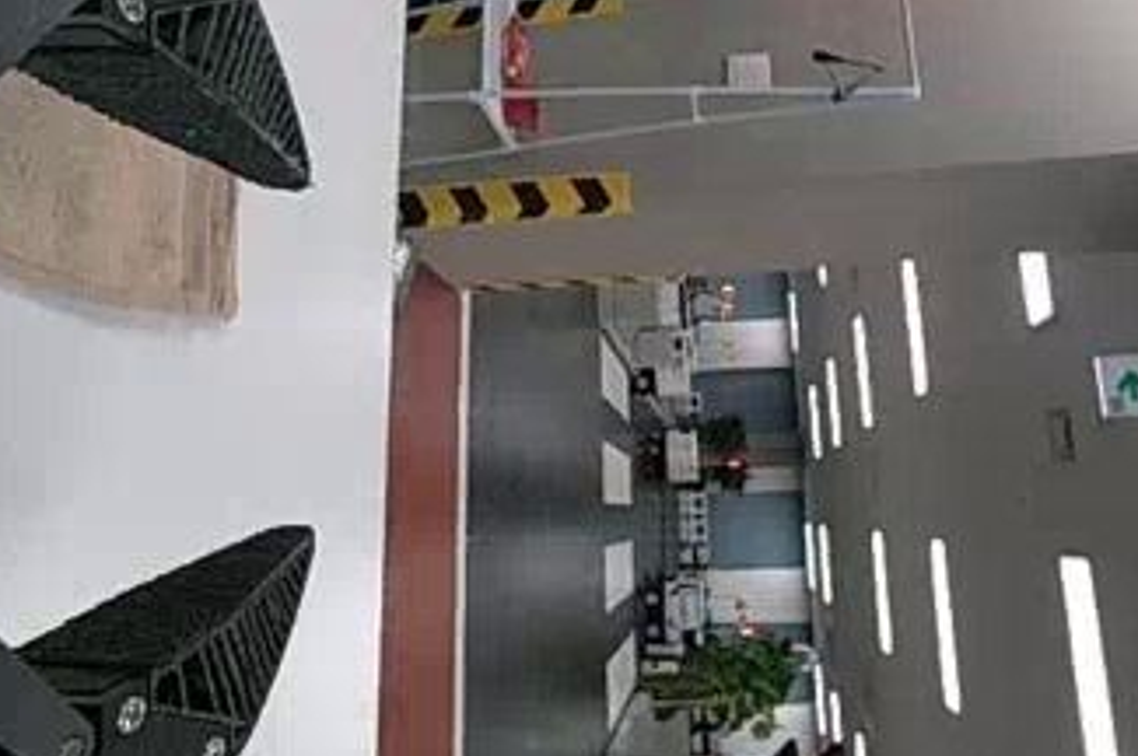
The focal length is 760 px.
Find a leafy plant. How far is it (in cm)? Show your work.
Pixel: (733, 680)
Endpoints: (714, 721), (728, 642)
Size in pixels = √((728 − 714)² + (721 − 642)²) = 80 px
Physical size ≈ 92.2 cm
Distance = focal length × physical size ÷ size in pixels = 760 × 92.2 ÷ 80 = 875.9 cm
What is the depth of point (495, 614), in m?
3.508
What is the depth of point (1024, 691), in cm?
437.2
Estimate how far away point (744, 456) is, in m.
14.656
